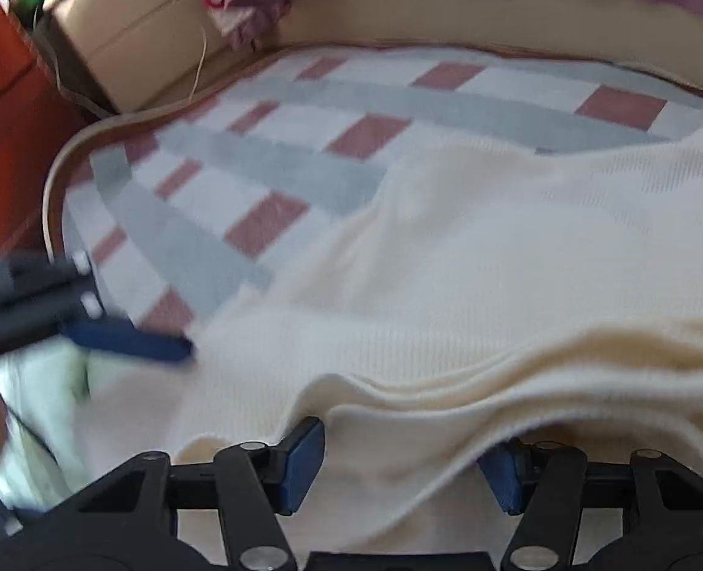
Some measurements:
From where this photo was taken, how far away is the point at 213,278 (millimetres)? 377 millimetres
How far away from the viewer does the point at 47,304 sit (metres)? 0.16 metres
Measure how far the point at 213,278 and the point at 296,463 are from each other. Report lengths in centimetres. 30 centimetres
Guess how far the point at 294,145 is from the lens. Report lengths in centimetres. 48 centimetres
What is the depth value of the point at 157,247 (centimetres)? 46 centimetres
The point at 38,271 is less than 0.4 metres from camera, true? yes
